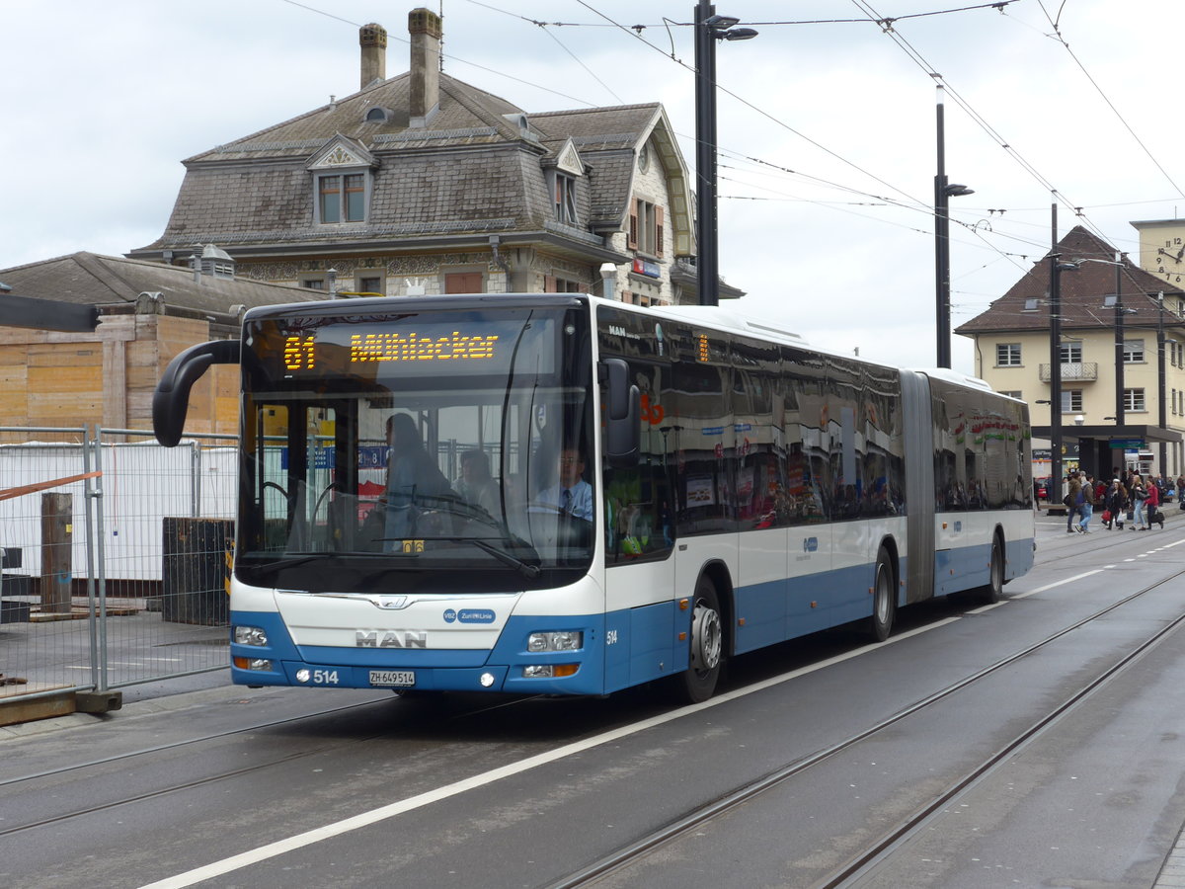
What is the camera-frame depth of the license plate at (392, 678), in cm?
1306.9
